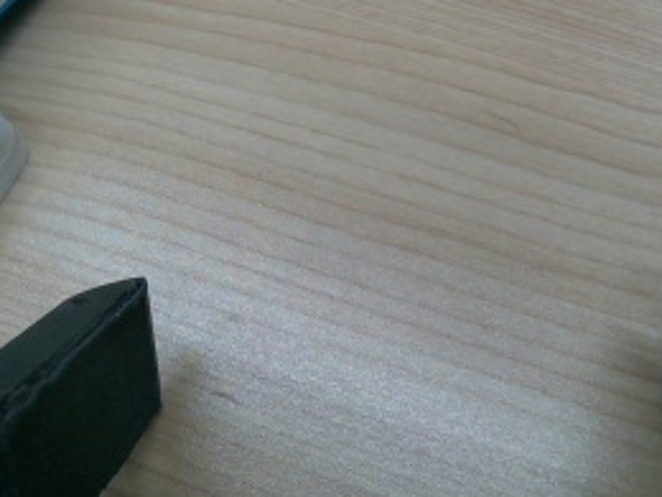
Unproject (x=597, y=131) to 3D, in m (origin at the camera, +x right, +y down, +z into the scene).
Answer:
(0.060, -0.026, 0.122)

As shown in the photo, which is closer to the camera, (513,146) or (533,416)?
(533,416)

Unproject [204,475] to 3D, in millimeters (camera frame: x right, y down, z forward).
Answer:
(-21, 38, 92)

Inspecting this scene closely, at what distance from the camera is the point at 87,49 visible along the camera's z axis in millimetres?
142

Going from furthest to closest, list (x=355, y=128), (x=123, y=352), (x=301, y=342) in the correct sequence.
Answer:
(x=355, y=128) > (x=301, y=342) > (x=123, y=352)

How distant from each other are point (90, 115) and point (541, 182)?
0.337ft

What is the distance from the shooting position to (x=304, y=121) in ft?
0.419

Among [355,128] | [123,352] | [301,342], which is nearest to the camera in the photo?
[123,352]

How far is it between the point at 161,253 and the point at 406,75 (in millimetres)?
70

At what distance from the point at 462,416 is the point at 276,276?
1.72 inches

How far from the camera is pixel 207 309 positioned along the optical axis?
107 millimetres

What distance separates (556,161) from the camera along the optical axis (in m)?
0.119

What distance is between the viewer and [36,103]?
13.4 cm

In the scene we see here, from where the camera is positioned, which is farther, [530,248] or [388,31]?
[388,31]

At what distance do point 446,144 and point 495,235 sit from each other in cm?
2.5

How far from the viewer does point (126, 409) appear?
0.077 m

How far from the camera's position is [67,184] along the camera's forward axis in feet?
0.402

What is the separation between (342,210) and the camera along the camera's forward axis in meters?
0.116

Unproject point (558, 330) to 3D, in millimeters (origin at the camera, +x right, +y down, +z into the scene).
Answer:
(43, 15, 101)

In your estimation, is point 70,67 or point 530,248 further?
point 70,67

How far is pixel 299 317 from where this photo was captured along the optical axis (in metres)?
0.105

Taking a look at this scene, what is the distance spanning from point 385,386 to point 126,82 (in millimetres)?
95

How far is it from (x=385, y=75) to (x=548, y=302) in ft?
0.217
